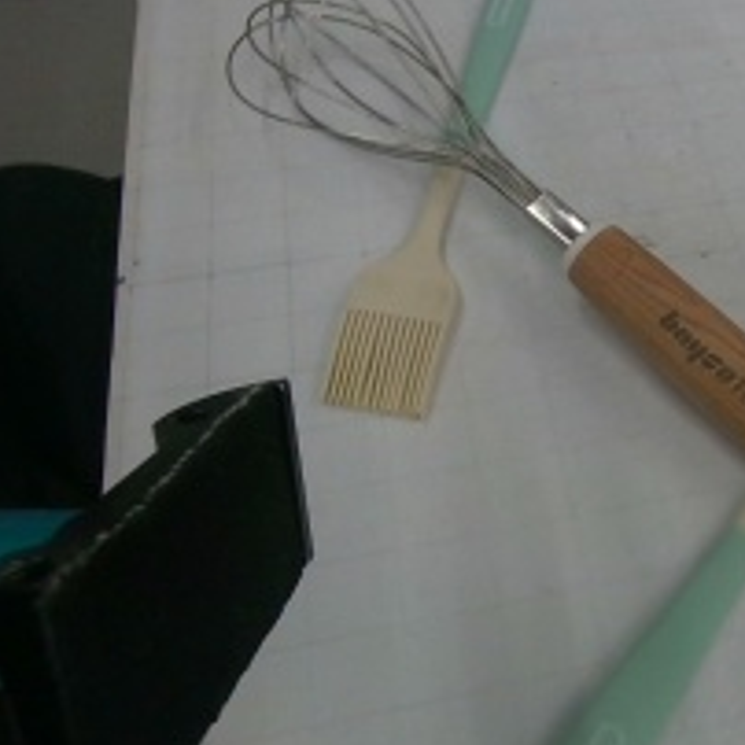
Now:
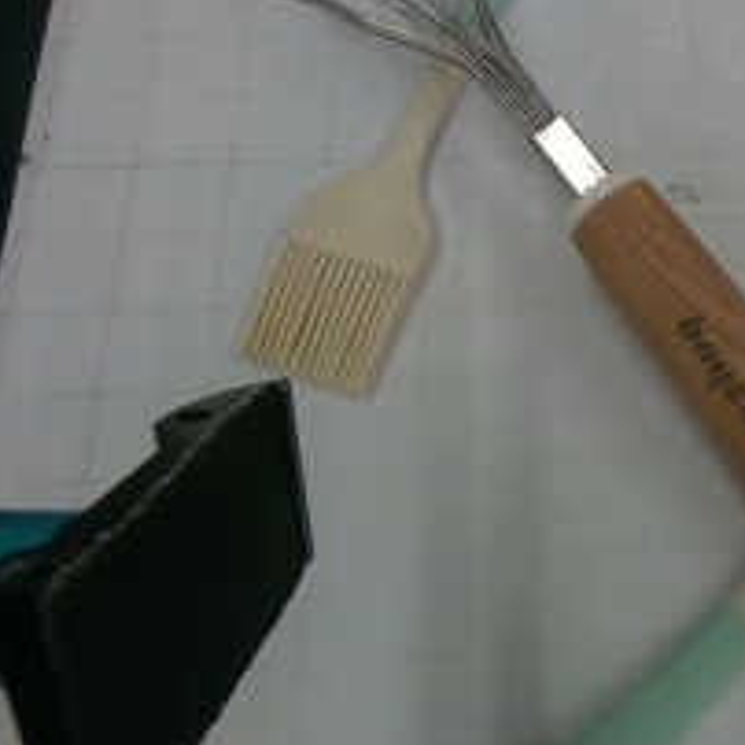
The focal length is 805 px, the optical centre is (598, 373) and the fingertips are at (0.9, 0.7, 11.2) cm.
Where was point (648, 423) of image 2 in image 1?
[645, 407]
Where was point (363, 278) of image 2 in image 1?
[410, 330]
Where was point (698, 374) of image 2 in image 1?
[680, 353]
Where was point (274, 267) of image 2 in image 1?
[339, 332]
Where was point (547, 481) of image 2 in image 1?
[574, 461]
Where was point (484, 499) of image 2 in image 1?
[527, 481]
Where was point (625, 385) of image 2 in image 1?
[622, 383]
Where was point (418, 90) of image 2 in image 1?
[427, 191]
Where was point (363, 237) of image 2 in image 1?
[405, 300]
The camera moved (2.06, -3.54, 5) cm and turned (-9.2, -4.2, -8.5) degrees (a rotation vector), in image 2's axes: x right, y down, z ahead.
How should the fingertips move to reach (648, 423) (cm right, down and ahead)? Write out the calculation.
Match in image 1: (645, 407)
Lens distortion: small
With the camera's turn undone = (645, 407) rotated by (9.2, 4.2, 8.5) degrees = (709, 289)
Parallax in y = 289 - 423 = -134 px
Pixels from centre = 289 - 373 = -84 px
Depth = (focal length × move down - pixels from centre × move ahead) / parallax = (805 × (-3.54) - (-84) × 5) / (-134) = (-2849.7 - (-420)) / (-134) = -2429.7 / (-134) = 18.1 cm
Right of the camera = (x - centre x) × depth / focal length = (648 - 598) × 18.1 / 805 = 1.1 cm
Down from the camera = (y - centre y) × depth / focal length = (423 - 373) × 18.1 / 805 = 1.1 cm
Offset = (right, down, depth) - fingertips = (1.1, 1.1, 18.1) - (0.9, 0.7, 11.2) = (0.2, 0.4, 6.9) cm
Between the fingers? no
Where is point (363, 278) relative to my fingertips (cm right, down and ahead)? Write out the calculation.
Match in image 1: (410, 330)
Lens distortion: small
With the camera's turn undone = (410, 330) rotated by (9.2, 4.2, 8.5) degrees = (486, 177)
Parallax in x = 486 - 363 = 123 px
Pixels from centre = 486 - 598 = -112 px
Depth = (focal length × move right - pixels from centre × move ahead) / parallax = (805 × 2.06 - (-112) × 5) / 123 = (1658.3 - (-560)) / 123 = 2218.3 / 123 = 18.0 cm
Right of the camera = (x - centre x) × depth / focal length = (363 - 598) × 18.0 / 805 = -5.3 cm
Down from the camera = (y - centre y) × depth / focal length = (278 - 373) × 18.0 / 805 = -2.1 cm
Offset = (right, down, depth) - fingertips = (-5.3, -2.1, 18.0) - (0.9, 0.7, 11.2) = (-6.2, -2.8, 6.8) cm
Between the fingers? no
